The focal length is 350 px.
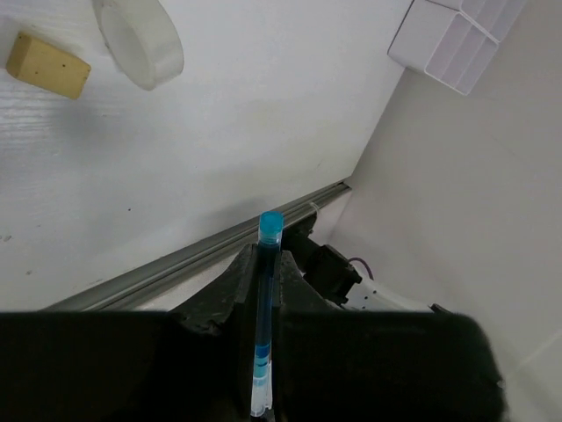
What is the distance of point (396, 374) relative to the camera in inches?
1.19

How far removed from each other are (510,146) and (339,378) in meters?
0.817

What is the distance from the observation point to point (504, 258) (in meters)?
0.741

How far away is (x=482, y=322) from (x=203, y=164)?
772mm

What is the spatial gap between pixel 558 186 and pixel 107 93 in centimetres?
78.5

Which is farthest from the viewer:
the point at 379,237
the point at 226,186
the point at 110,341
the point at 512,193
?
the point at 379,237

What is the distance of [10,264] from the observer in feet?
0.765

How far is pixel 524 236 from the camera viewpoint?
0.711 meters

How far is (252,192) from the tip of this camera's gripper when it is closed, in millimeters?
319

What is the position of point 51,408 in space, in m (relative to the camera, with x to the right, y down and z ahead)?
(-0.019, 0.016, 0.028)

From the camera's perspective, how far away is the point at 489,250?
0.754 m

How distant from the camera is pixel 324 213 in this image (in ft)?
2.593

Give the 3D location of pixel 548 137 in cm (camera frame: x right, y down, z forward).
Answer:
(51.2, -14.6, 65.3)

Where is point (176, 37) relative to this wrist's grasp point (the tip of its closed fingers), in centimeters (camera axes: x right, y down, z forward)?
(-5.1, -11.4, 3.9)

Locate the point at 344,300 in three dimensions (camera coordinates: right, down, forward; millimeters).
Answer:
(113, 153, 614)

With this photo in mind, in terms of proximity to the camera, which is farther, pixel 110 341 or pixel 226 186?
pixel 226 186

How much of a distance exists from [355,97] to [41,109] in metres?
0.478

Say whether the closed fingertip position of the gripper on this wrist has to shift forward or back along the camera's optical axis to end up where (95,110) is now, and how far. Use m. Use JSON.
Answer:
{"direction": "forward", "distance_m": 0.072}

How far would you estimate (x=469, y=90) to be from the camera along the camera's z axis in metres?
0.643

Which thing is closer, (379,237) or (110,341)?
(110,341)

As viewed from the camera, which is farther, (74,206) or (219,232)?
(219,232)

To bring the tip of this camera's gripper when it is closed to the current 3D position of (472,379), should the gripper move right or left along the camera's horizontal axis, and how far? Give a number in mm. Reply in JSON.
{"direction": "right", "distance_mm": 23}

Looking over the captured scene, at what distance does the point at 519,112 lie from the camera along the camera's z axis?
66.8 cm

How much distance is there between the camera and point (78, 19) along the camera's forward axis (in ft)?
0.607

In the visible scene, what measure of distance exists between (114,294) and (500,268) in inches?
30.18

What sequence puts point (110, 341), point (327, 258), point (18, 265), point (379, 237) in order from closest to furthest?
1. point (110, 341)
2. point (18, 265)
3. point (327, 258)
4. point (379, 237)

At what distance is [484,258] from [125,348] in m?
0.873
